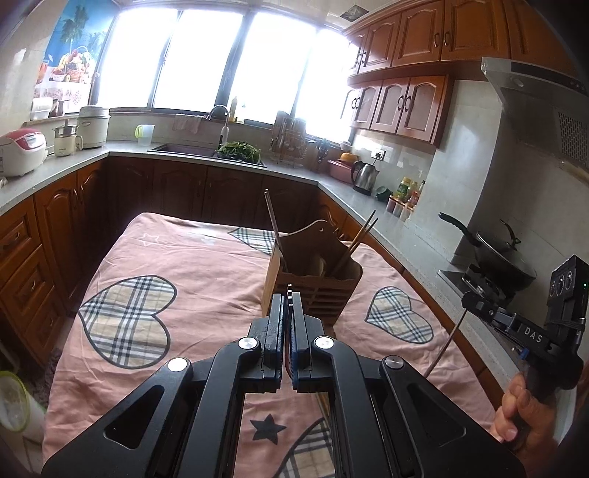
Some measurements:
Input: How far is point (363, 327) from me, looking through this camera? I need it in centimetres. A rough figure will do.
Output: 43
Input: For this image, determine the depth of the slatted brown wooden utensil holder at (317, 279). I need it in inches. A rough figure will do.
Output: 14
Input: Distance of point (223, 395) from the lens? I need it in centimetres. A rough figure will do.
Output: 5
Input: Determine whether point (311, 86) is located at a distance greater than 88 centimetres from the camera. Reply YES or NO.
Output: YES
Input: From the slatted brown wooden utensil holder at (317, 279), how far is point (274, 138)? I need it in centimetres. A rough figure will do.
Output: 151
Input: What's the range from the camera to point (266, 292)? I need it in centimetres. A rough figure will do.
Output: 39
